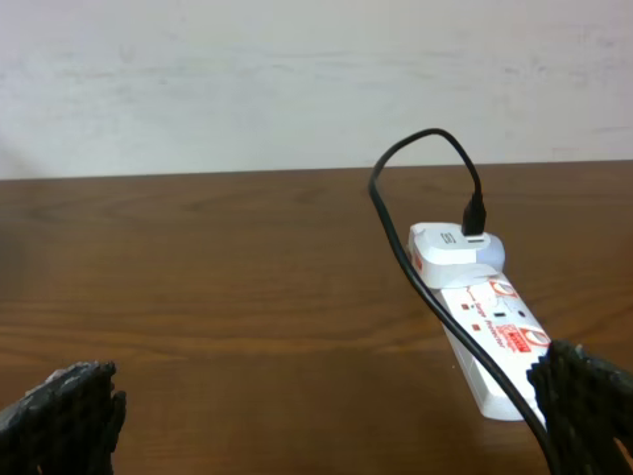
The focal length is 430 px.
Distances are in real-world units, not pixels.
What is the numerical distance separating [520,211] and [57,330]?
489mm

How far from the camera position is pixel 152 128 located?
57.5cm

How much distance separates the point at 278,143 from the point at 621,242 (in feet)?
1.38

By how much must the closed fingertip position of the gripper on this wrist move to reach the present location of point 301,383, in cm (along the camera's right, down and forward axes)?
(-0.9, 6.8, 20.6)

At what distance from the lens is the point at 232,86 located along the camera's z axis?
54.9 centimetres

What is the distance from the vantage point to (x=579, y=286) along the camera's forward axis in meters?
0.39

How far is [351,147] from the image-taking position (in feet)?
1.96

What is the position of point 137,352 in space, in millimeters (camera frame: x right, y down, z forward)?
(-137, 89, 327)

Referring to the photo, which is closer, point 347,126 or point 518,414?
point 518,414

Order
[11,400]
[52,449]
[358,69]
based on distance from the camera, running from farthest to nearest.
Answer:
[358,69] → [11,400] → [52,449]

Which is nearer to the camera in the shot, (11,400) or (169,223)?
(11,400)

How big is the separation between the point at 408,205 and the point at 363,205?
0.179 feet

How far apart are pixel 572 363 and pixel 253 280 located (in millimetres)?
339

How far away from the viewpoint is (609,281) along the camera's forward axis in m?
0.39

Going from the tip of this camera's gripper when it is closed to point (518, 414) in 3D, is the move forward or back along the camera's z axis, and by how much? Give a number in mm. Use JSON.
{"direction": "forward", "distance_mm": 172}

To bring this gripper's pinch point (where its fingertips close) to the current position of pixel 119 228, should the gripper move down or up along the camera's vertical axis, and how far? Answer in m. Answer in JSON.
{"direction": "up", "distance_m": 0.044}

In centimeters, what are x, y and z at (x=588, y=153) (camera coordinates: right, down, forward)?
(39.1, -12.0, 61.3)

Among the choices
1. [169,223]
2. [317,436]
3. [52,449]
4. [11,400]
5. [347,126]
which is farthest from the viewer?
[347,126]

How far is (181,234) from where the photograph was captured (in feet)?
1.55

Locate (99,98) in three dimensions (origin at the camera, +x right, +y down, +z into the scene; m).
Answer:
(-0.283, -0.182, 0.551)

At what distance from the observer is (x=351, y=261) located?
0.42 metres

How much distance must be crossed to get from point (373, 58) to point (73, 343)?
1.489 ft

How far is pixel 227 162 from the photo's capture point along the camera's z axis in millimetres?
605

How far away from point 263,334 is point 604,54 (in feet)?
1.80

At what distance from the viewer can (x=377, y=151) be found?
0.60 metres

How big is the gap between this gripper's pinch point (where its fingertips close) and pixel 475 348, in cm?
22.8

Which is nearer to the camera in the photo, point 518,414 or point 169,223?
point 518,414
